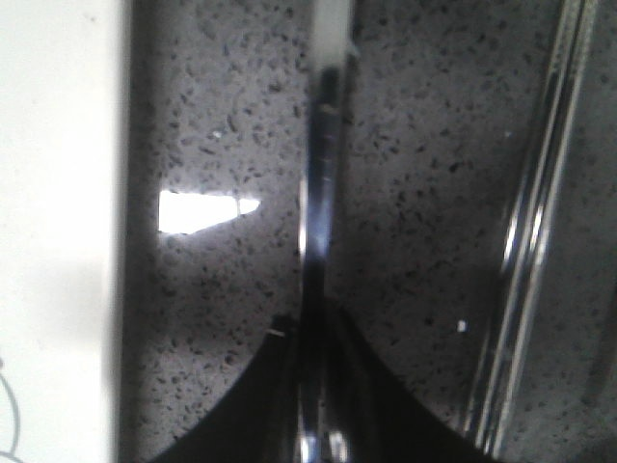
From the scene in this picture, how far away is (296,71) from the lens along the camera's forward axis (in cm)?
11.3

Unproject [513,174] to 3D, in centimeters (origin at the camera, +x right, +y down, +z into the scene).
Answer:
(5.1, -1.1, 11.7)

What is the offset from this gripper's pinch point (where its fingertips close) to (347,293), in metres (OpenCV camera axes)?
(0.008, -0.013, 0.009)

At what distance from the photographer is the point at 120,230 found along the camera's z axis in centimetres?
12.0

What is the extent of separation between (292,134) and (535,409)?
0.330 feet

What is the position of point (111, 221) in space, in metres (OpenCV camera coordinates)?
(-0.049, 0.000, 0.120)

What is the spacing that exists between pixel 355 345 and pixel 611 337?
0.260 ft

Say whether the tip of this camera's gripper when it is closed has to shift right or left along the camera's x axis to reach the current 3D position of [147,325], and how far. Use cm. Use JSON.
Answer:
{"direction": "left", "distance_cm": 4.5}

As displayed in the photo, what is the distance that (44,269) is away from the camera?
0.409ft

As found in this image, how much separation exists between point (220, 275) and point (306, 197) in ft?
0.101

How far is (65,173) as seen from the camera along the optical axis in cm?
11.8

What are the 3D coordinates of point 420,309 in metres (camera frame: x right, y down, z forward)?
(0.031, 0.024, 0.126)

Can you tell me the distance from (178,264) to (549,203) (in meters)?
0.095

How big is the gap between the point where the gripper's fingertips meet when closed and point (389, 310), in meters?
0.023

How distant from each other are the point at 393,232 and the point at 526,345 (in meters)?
0.048

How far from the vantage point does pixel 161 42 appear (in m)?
0.111

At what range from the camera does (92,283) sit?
0.125 metres

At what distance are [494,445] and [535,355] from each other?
0.029 metres

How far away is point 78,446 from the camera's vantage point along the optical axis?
0.137 m

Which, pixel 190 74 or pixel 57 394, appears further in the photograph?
pixel 57 394

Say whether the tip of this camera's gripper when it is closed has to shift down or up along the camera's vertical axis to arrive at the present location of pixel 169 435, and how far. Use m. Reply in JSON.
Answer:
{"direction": "down", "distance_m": 0.029}

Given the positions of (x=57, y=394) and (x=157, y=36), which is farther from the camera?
(x=57, y=394)

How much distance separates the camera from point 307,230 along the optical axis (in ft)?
0.397

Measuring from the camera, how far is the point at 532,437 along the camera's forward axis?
0.442 ft
